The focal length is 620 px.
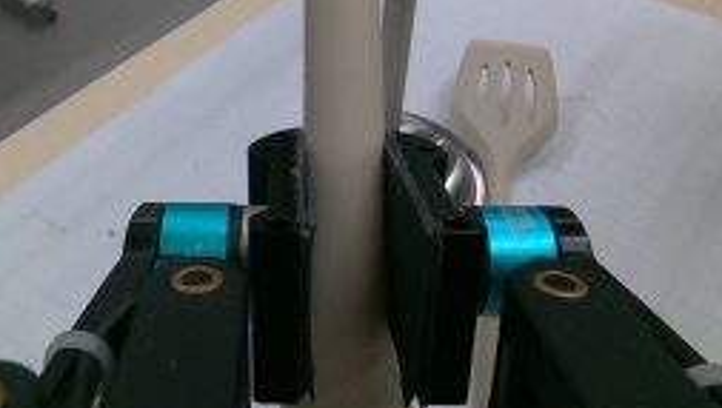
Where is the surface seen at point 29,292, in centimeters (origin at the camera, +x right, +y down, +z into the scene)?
(-21.5, 5.8, 38.4)

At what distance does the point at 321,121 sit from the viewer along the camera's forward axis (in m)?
0.091

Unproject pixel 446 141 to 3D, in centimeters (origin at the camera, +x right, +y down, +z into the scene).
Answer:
(6.4, -4.9, 48.3)

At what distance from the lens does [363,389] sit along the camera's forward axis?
0.329ft

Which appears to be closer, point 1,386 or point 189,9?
point 1,386

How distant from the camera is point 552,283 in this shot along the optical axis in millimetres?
74

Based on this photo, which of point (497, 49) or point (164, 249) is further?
point (497, 49)

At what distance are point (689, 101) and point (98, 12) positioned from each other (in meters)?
1.606

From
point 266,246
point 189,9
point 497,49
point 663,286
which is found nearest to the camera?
point 266,246

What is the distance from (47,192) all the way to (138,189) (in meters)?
0.069

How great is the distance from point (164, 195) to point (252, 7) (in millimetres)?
270

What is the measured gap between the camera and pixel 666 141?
501 mm

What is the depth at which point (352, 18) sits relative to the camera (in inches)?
3.53

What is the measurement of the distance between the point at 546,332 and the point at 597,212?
41.2 cm

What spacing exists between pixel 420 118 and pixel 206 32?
0.241 metres

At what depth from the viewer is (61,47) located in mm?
1578

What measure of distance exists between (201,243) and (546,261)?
4.2 cm

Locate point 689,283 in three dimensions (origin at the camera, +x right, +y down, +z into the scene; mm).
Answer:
(203, 49, 419)

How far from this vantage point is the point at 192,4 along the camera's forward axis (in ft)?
5.644

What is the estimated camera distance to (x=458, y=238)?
0.077 metres

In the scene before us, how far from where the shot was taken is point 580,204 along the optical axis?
1.495 ft

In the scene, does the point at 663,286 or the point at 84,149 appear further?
the point at 84,149

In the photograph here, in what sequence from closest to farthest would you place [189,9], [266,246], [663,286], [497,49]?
[266,246]
[663,286]
[497,49]
[189,9]
